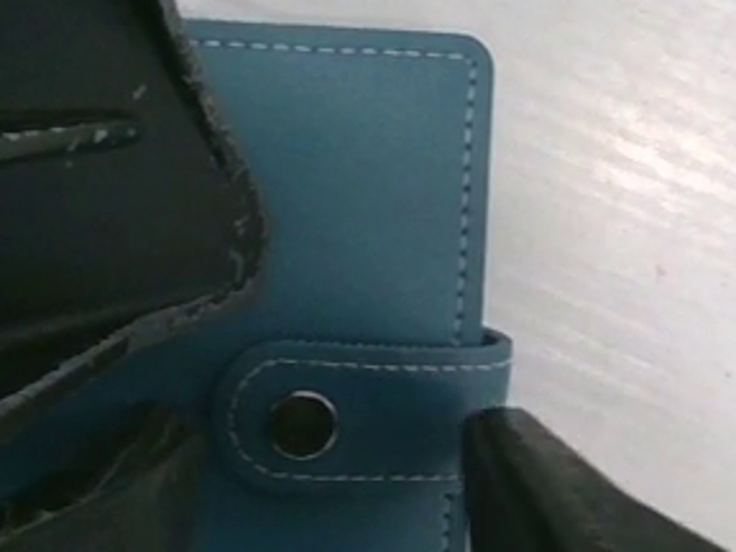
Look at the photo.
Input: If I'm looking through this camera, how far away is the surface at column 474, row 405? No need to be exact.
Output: 16 centimetres
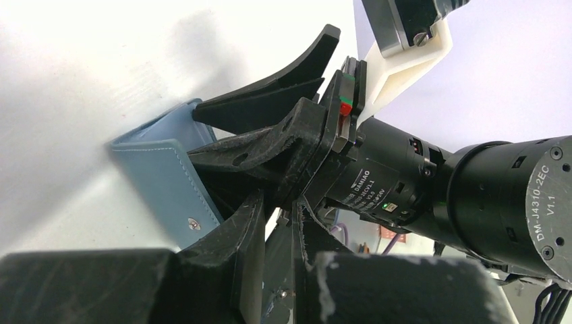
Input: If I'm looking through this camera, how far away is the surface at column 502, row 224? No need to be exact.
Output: 11 centimetres
